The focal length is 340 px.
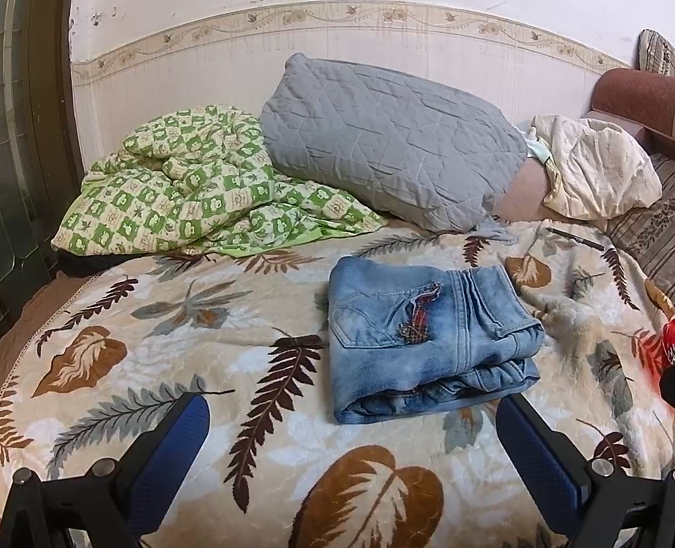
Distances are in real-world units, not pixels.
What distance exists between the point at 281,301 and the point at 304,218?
0.762ft

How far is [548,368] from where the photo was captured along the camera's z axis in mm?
341

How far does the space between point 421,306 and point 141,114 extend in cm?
113.6

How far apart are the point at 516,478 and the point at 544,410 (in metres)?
0.093

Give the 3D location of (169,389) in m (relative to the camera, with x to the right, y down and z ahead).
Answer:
(-0.186, 0.123, 0.319)

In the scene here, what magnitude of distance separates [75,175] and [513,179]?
1.392 metres

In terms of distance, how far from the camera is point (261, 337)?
15.62 inches

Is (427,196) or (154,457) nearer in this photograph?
(154,457)

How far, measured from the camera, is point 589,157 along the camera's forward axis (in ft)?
2.189

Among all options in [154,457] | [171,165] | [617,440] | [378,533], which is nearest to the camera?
[154,457]

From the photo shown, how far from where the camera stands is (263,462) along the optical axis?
254 mm

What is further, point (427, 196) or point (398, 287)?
point (427, 196)

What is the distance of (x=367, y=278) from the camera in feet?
1.381

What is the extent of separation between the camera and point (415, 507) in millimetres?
218

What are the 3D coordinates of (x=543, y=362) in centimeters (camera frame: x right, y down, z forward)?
(25.6, 10.6, 35.1)

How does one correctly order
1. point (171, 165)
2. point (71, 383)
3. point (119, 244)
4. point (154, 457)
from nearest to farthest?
1. point (154, 457)
2. point (71, 383)
3. point (119, 244)
4. point (171, 165)

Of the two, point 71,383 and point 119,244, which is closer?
point 71,383

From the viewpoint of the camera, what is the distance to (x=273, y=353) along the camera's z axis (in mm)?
377

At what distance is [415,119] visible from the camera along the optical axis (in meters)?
0.653

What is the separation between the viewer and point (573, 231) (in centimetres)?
69.4

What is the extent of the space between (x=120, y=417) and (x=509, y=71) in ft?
4.123

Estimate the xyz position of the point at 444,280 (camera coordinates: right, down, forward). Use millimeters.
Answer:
(129, 6, 394)

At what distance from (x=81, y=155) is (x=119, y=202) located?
2.286 ft
